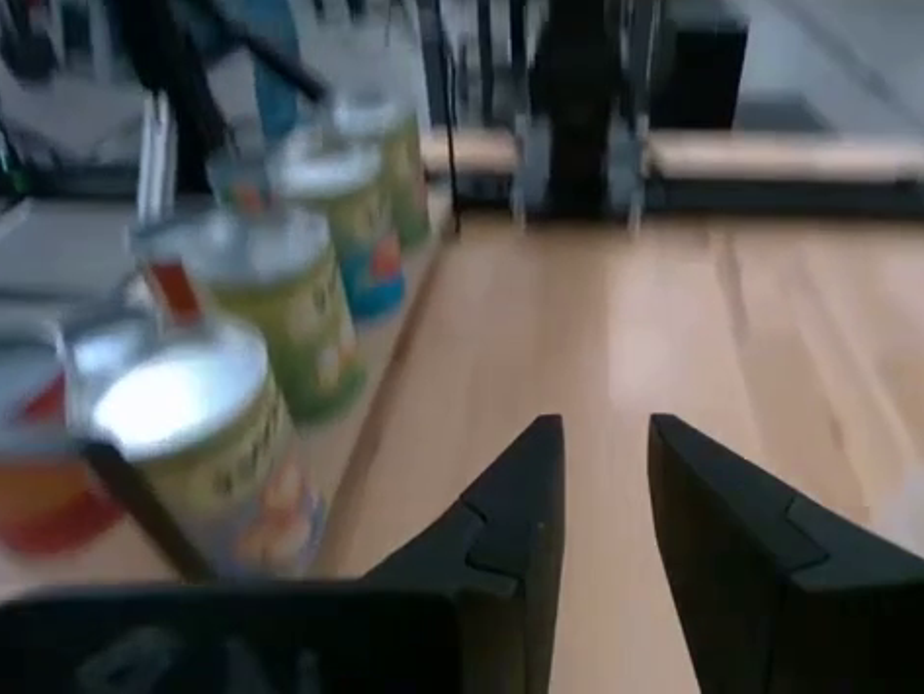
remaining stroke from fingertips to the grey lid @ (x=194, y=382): 12 cm
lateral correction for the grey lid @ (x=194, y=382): left
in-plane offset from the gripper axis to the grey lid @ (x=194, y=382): left 14 cm / down 4 cm
